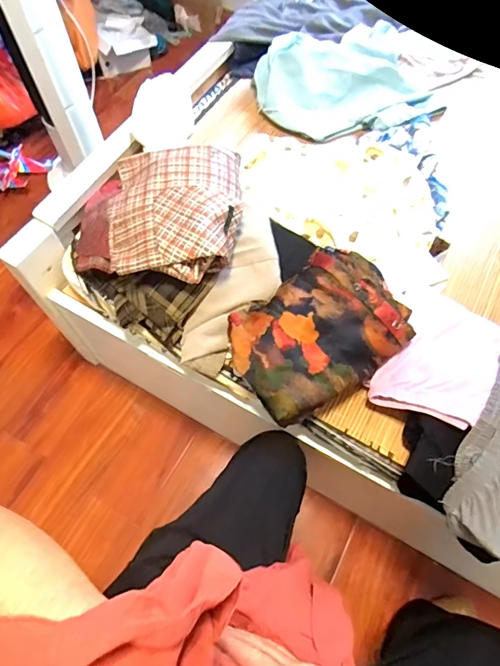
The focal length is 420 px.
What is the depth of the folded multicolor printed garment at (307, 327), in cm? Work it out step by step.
Edge pixels: (241, 382), (382, 276)
Real span: about 28.8 cm
Span in the image = sqrt((382 - 241)^2 + (382 - 276)^2) = 176 px
Distance from the camera = focal length * real span / span in the image = 420 * 28.8 / 176 = 68.7 cm
